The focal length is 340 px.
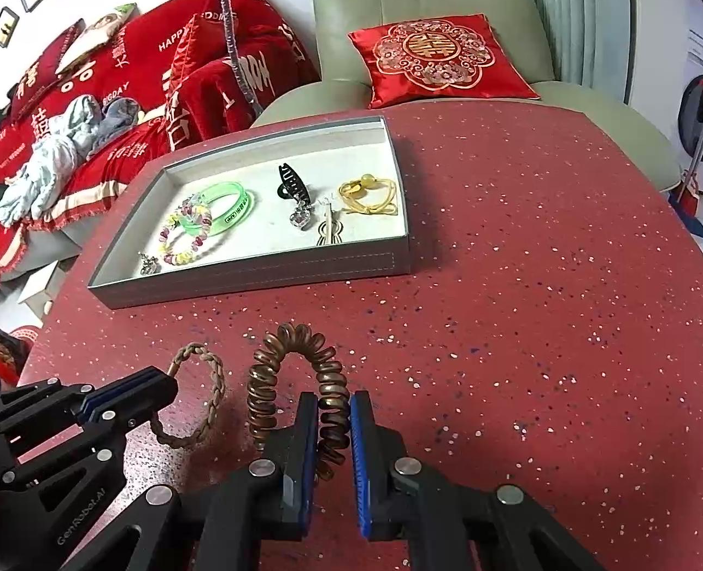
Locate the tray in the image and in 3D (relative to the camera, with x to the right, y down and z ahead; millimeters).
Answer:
(393, 262), at (29, -16, 227)

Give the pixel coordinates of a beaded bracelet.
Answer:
[183, 243]

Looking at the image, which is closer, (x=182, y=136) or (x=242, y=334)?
(x=242, y=334)

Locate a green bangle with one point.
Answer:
(225,204)

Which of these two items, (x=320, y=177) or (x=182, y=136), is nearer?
(x=320, y=177)

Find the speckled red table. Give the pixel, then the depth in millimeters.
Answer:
(558,299), 203 millimeters

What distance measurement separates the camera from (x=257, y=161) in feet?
1.256

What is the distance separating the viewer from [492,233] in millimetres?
252

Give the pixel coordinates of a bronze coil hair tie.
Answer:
[286,349]

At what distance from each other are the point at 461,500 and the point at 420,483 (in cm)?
1.1

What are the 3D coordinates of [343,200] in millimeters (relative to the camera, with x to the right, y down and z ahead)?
(-7, -76, 294)

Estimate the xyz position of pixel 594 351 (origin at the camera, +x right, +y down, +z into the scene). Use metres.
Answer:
(0.159, 0.038, 0.175)

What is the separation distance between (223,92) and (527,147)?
705mm

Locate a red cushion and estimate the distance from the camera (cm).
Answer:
(435, 57), 66.0 cm

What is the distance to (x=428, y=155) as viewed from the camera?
0.339 metres

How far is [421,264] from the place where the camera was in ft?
0.794

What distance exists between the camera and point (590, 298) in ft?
0.652

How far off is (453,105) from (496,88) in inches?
13.84

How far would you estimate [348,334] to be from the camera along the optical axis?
0.701 feet

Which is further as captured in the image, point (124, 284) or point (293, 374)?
point (124, 284)

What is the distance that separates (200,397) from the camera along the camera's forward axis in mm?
198

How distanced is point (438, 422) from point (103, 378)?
0.867 feet

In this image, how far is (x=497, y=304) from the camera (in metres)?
0.210
